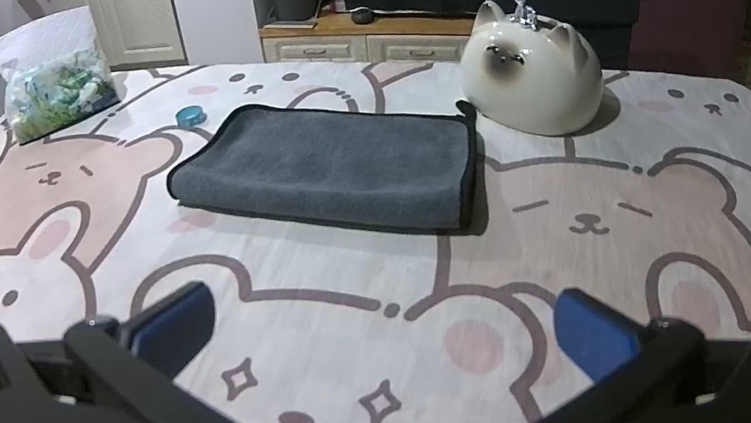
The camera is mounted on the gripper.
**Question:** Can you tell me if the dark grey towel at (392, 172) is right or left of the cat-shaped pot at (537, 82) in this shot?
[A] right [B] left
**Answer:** B

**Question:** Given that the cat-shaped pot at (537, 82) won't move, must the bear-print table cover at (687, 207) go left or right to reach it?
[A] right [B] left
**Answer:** B

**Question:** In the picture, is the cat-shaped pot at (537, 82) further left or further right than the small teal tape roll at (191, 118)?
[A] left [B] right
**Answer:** B

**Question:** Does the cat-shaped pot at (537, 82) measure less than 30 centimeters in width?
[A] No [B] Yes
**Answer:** B

